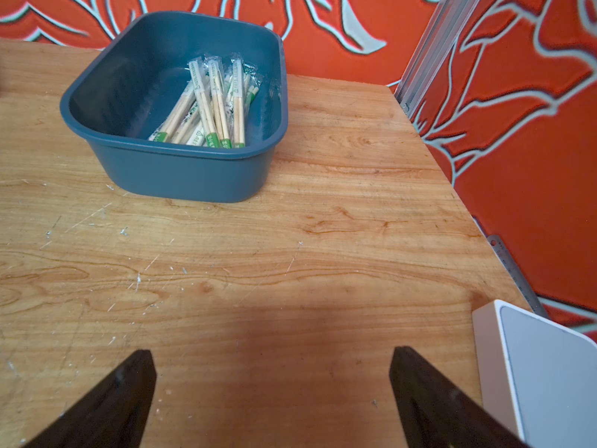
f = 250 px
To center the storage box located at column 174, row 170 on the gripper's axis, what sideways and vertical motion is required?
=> 7.8 cm to the left, 3.3 cm up
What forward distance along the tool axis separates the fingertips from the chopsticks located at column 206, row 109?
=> About 24.8 cm
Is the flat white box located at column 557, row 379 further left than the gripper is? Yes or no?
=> No
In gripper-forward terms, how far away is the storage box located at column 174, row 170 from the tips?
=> About 12.5 cm
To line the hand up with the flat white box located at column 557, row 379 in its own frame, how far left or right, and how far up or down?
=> 17.3 cm to the right, 6.3 cm down
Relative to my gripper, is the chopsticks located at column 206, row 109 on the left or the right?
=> Left
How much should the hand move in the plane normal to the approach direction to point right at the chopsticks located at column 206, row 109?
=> 7.9 cm to the left, 6.4 cm up
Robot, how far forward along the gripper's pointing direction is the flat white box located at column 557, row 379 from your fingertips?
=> About 3.5 cm
